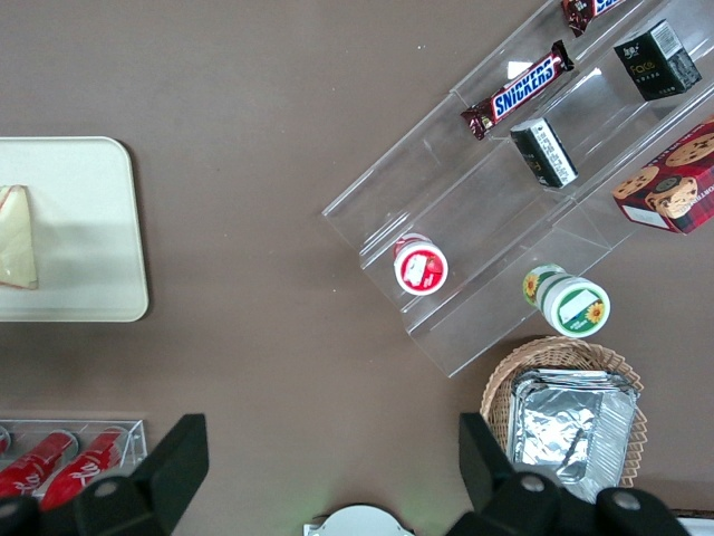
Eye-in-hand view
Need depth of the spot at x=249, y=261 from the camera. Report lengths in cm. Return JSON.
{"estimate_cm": 61}
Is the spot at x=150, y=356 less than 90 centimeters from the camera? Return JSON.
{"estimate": true}
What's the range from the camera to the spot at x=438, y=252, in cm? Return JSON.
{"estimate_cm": 41}
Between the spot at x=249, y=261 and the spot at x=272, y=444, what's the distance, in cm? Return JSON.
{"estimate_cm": 29}
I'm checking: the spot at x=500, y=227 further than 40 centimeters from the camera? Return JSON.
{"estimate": true}
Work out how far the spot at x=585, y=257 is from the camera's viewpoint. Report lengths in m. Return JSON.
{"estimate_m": 0.52}
